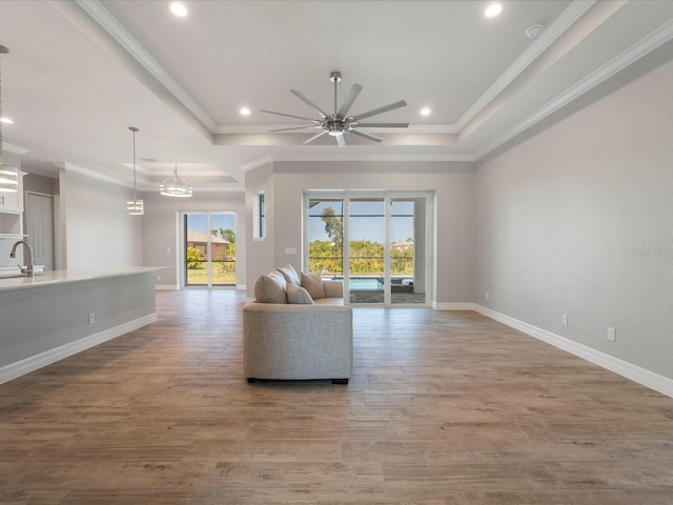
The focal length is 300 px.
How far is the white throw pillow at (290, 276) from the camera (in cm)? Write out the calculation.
Endpoints: (283, 266), (299, 286)
True size: about 34.1 cm
Size in pixels = sqrt((299 - 283)^2 + (286 - 266)^2) = 26 px
Distance from the camera = focal length * true size / size in pixels = 300 * 34.1 / 26 = 393.5 cm
